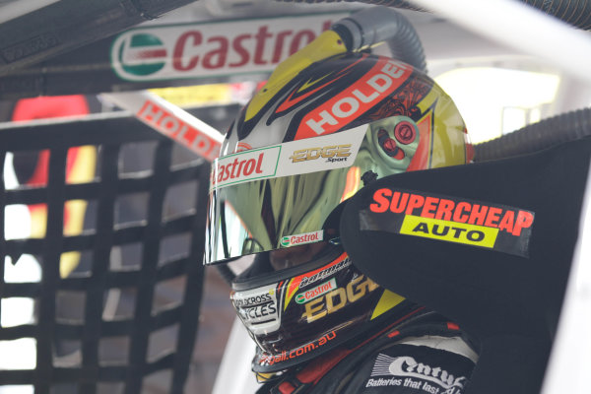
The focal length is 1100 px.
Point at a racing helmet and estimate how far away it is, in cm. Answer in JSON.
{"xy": [308, 194], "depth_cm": 111.1}
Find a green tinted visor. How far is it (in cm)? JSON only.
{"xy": [280, 193], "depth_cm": 111.7}
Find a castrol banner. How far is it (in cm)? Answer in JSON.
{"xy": [213, 46], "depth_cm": 134.0}
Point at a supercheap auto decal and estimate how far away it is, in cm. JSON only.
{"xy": [450, 220], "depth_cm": 98.6}
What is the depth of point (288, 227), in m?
1.112
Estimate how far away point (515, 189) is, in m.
0.986
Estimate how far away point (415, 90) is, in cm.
119.4
